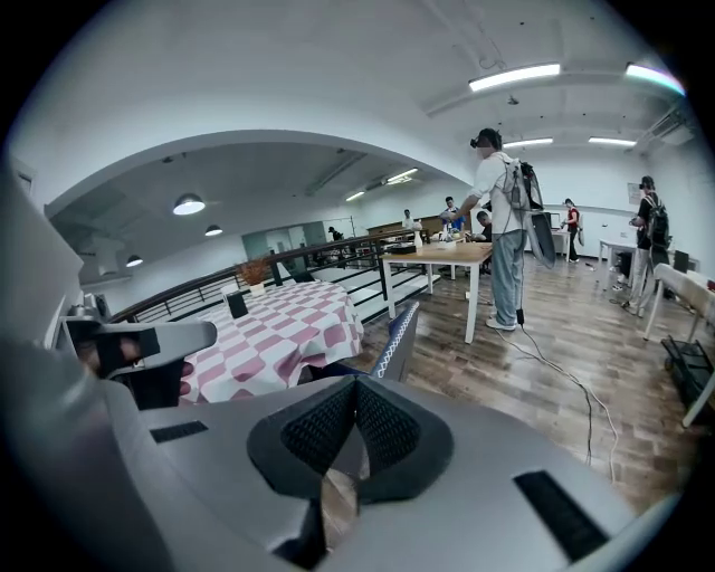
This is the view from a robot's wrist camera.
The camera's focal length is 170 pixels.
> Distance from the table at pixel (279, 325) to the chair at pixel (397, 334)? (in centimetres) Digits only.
44.3
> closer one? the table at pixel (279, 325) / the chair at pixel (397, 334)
chair
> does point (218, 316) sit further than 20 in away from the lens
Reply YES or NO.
YES
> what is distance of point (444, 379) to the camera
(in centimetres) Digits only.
101.4
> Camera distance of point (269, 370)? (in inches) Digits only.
14.0
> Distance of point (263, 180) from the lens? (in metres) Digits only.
4.200
